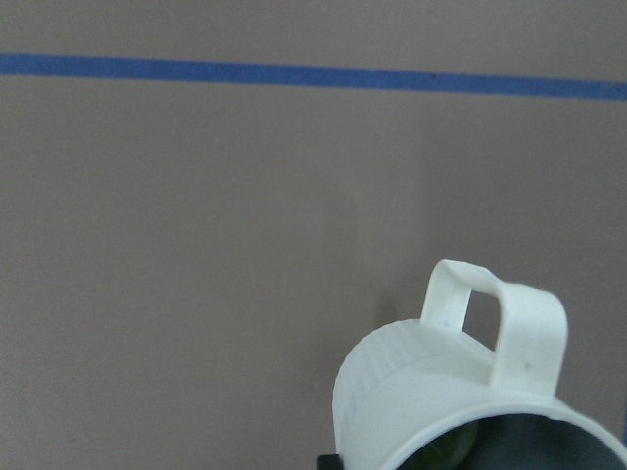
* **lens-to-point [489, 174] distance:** 247 millimeters
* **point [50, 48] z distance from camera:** 216 millimeters
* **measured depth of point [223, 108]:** 228 millimeters
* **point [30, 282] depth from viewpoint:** 223 millimeters
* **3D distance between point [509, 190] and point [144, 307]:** 203 millimeters
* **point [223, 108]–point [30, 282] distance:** 128 millimeters
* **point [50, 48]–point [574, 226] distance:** 287 millimeters
